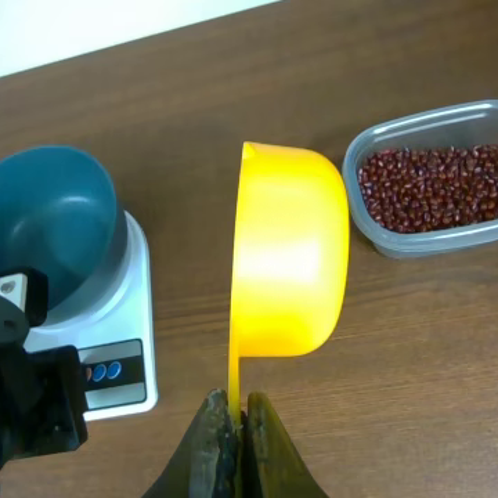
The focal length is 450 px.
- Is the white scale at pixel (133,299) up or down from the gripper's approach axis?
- Down.
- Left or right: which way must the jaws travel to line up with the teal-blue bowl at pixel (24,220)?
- Left.
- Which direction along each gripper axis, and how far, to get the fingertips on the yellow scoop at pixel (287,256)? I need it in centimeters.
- Right by 1.0 centimeters, up by 2.8 centimeters, forward by 1.9 centimeters.
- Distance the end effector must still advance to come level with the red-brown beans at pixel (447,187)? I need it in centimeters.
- About 29.9 centimeters.
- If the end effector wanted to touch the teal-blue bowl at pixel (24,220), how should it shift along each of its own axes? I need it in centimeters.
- Left by 22.1 centimeters, down by 9.0 centimeters, forward by 34.7 centimeters.
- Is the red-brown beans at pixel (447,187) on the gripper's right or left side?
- Right.
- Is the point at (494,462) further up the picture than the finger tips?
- No.
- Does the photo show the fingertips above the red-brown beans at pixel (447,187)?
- No.
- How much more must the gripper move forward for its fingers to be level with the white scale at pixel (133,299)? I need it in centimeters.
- About 28.9 centimeters.
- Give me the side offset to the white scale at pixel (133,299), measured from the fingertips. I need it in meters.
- Left by 0.104 meters.
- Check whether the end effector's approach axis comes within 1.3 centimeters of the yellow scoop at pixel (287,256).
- No.
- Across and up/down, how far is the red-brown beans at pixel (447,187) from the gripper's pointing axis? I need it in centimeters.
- Right by 17.3 centimeters, down by 4.0 centimeters.
